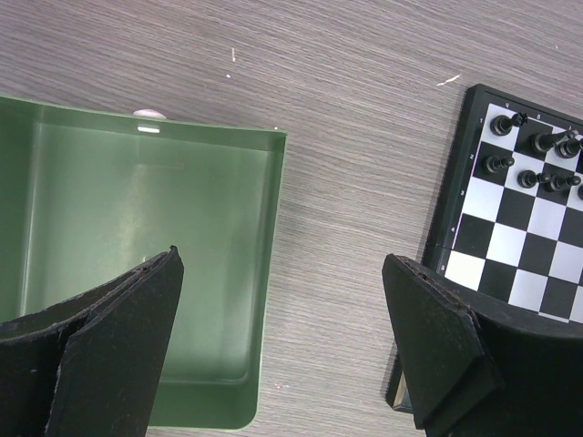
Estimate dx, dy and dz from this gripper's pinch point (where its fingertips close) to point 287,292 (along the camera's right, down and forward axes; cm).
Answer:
(-0.1, 4.1, 14.4)

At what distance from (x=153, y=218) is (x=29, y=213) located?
0.286 ft

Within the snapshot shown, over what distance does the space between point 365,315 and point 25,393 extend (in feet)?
0.89

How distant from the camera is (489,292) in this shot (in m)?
0.30

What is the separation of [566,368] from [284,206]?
24.5 centimetres

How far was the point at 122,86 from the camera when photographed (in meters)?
0.27

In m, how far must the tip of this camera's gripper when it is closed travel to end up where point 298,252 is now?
0.14

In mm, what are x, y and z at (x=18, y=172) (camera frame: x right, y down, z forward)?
(-191, -34, 247)

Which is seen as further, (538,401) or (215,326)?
(215,326)

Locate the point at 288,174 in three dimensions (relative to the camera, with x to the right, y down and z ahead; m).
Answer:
(-0.003, -0.037, 0.291)

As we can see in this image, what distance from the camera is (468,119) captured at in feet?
0.98

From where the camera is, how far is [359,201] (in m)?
0.30

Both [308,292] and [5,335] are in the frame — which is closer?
[5,335]

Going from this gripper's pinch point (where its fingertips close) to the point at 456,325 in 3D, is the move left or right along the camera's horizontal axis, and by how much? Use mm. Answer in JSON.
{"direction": "right", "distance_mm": 44}

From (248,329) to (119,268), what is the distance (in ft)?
0.36

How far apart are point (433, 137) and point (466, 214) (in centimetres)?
7.2

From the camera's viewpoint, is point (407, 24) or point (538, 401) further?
point (407, 24)

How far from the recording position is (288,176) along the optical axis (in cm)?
29.1

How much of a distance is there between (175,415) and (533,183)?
336 mm

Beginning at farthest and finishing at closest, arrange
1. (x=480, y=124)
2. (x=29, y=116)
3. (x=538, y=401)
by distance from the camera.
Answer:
(x=480, y=124), (x=29, y=116), (x=538, y=401)

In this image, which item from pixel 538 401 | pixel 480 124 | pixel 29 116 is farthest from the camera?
pixel 480 124

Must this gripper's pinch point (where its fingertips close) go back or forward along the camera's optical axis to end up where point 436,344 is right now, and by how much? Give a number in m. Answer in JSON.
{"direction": "back", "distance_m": 0.050}

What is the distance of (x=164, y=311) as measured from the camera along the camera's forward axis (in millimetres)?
128

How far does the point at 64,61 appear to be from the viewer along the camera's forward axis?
0.869ft

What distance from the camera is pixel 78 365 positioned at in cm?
7.5

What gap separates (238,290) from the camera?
0.940 feet

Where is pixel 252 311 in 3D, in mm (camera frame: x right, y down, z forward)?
(-32, 73, 287)
